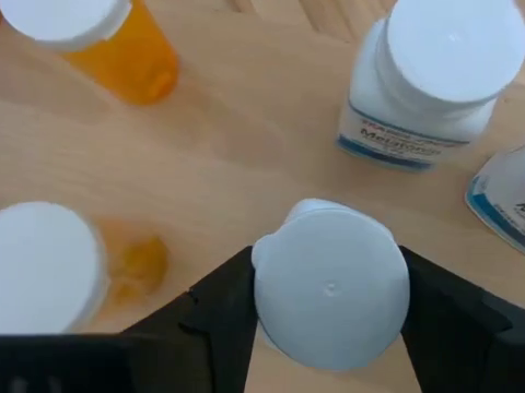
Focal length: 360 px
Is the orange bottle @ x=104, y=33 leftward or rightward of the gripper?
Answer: Left
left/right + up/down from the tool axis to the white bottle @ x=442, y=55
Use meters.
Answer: Right: 0.031 m, up: 0.058 m
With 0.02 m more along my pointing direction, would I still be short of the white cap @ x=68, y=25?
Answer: Yes
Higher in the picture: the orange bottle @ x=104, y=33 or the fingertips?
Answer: The orange bottle @ x=104, y=33
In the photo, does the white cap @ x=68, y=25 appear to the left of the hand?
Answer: Yes
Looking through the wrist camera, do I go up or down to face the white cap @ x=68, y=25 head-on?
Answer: Up
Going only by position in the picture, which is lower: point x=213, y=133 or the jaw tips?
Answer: The jaw tips
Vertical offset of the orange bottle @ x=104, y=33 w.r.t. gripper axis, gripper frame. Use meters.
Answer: Up: 0.067 m
